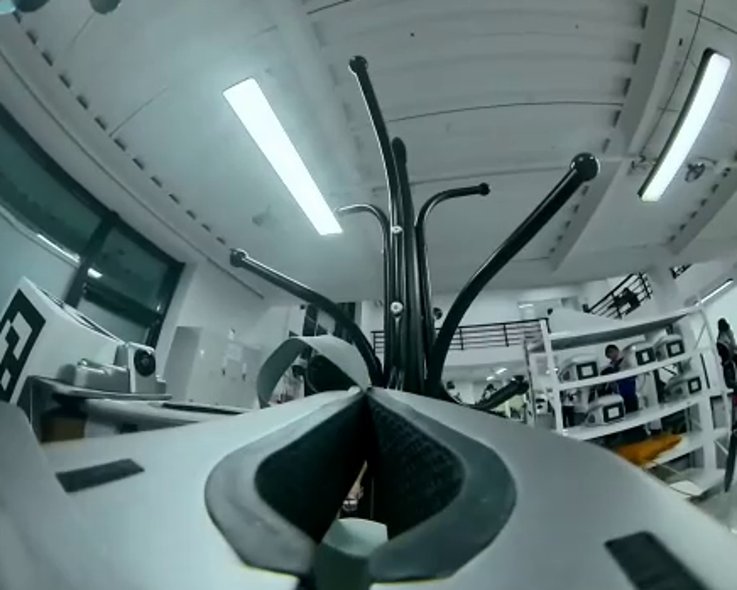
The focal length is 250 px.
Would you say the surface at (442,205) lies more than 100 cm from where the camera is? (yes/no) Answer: yes
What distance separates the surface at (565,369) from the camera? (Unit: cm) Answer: 211.4 cm
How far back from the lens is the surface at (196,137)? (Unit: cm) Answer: 141.9 cm
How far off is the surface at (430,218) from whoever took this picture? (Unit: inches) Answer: 85.2 in
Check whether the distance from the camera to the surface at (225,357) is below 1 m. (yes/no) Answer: no
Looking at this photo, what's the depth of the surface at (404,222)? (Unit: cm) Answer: 27.4 cm
